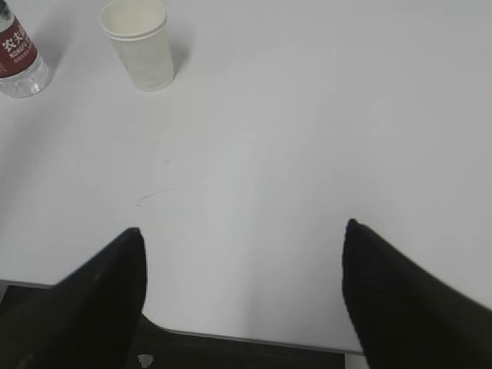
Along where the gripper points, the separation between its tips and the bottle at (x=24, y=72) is 14.5 inches.
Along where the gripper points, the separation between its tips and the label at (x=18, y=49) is 14.2 inches.
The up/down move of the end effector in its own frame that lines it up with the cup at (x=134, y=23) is 1.8 inches up.
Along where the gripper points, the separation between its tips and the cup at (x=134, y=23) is 15.0 inches.
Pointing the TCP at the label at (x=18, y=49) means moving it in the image up.
